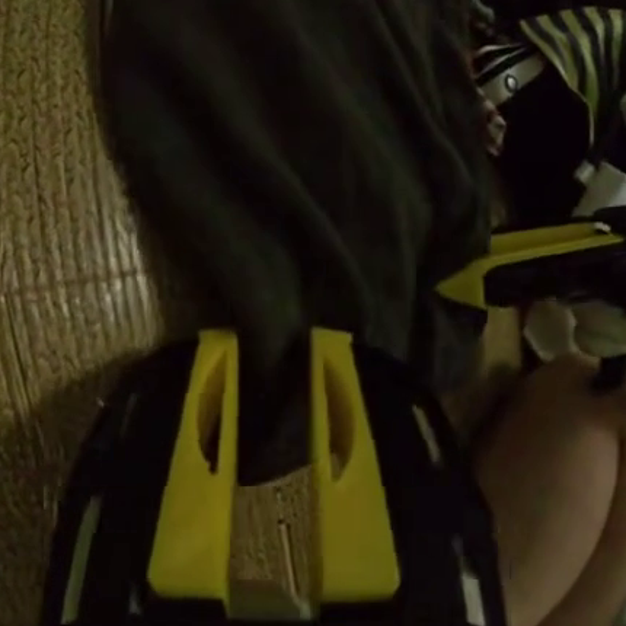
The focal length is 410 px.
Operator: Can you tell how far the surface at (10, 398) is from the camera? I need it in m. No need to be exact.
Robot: Close to 0.12 m.
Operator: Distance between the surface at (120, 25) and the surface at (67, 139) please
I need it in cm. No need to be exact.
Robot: Around 6 cm, point to point.
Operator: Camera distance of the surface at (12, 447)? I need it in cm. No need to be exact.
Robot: Depth: 12 cm.
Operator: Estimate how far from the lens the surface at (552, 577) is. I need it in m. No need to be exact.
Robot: The camera is 0.26 m from the surface at (552, 577).
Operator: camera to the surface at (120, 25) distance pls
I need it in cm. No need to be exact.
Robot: Somewhere near 14 cm.
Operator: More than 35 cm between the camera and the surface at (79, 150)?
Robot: no
